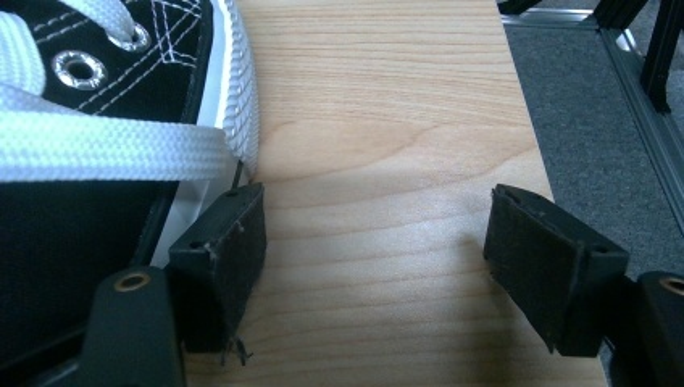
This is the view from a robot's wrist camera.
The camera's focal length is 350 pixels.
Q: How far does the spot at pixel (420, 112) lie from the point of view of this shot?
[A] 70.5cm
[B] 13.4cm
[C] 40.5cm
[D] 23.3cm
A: B
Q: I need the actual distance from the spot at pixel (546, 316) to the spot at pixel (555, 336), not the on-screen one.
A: 0.4cm
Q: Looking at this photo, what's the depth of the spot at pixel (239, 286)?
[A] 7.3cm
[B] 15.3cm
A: A
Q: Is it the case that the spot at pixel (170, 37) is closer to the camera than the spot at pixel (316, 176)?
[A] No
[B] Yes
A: B
